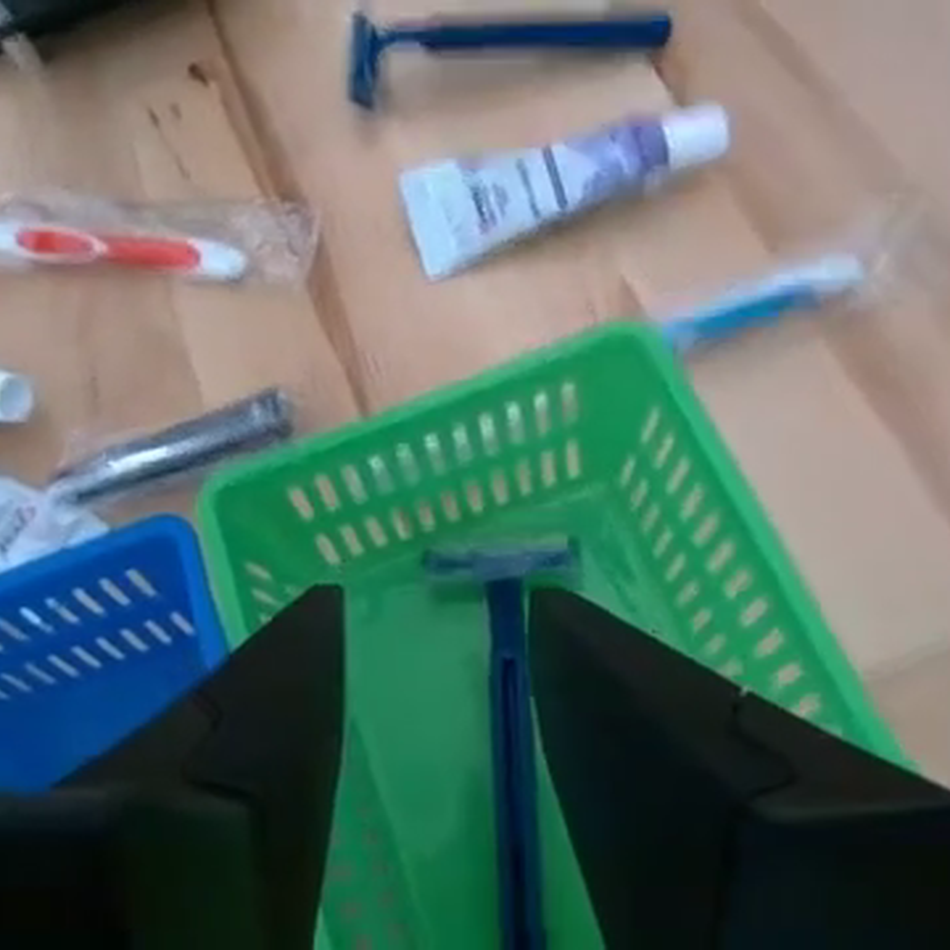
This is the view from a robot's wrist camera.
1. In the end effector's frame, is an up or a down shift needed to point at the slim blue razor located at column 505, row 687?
down
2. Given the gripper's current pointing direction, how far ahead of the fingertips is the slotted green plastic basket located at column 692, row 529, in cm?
8.2
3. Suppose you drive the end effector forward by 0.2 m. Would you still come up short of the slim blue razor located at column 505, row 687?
No.
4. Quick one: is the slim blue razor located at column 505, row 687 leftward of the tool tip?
No.
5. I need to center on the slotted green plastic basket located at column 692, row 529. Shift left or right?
right
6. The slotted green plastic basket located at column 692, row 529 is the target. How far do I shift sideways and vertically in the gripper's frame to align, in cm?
6.4 right, then 2.0 down
